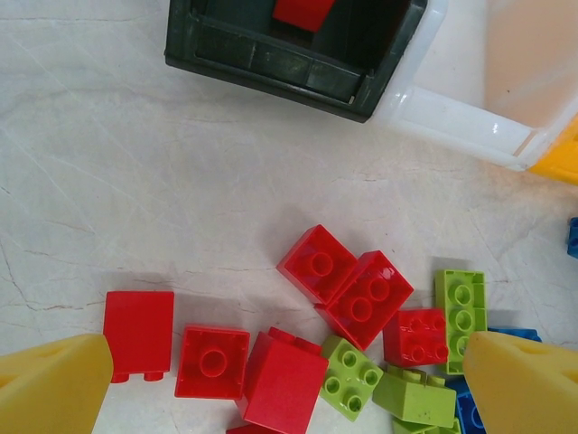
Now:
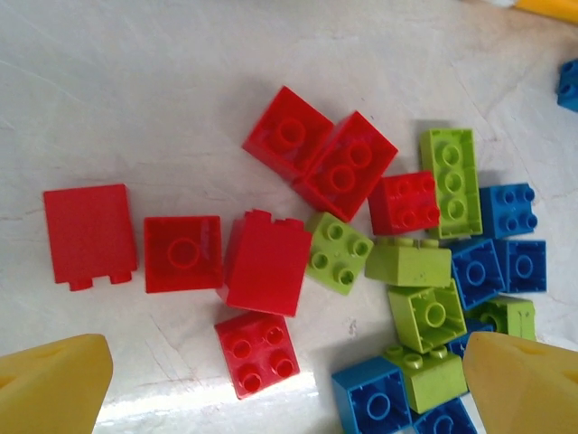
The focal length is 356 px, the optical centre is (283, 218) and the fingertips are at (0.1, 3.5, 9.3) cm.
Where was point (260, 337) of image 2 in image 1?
out of view
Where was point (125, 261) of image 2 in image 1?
[160, 362]
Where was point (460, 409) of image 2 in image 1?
out of view
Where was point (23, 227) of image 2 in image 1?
[81, 316]
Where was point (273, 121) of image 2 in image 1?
[306, 253]
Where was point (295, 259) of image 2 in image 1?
[310, 384]
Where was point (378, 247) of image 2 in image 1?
[388, 376]
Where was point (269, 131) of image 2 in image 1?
[302, 261]
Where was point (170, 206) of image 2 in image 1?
[207, 313]
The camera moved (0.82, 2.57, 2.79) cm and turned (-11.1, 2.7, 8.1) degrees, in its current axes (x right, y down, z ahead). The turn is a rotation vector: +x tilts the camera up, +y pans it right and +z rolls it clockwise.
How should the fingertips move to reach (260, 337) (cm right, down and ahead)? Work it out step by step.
Same point in image 1: out of view, so can't triangulate
Estimated depth: about 16.4 cm
Right of the camera = (x - centre x) * depth / focal length = (260 - 283) * 16.4 / 356 = -1.1 cm
Down from the camera = (y - centre y) * depth / focal length = (337 - 218) * 16.4 / 356 = 5.5 cm
Offset = (right, down, depth) - fingertips = (-1.1, 5.5, 16.4) - (0.1, 3.5, 9.3) = (-1.2, 2.0, 7.1) cm
Would the fingertips close on that exact spot? no
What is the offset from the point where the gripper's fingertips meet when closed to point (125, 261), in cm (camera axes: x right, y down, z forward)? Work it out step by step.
Same point in image 1: (160, 362)
Lens distortion: small
Without the rotation = (160, 362) rotated by (11.1, -2.7, -8.1) degrees = (165, 304)
Shift in y = 304 - 261 = 43 px
Pixels from centre = 304 - 218 = 86 px
Depth = (focal length * move down - pixels from centre * move ahead) / shift = (356 * 2.57 - 86 * 2.79) / 43 = (914.92 - 239.94) / 43 = 674.98 / 43 = 15.7 cm
Right of the camera = (x - centre x) * depth / focal length = (125 - 283) * 15.7 / 356 = -7.0 cm
Down from the camera = (y - centre y) * depth / focal length = (261 - 218) * 15.7 / 356 = 1.9 cm
Offset = (right, down, depth) - fingertips = (-7.0, 1.9, 15.7) - (0.1, 3.5, 9.3) = (-7.1, -1.6, 6.4) cm
Would the fingertips close on that exact spot? no
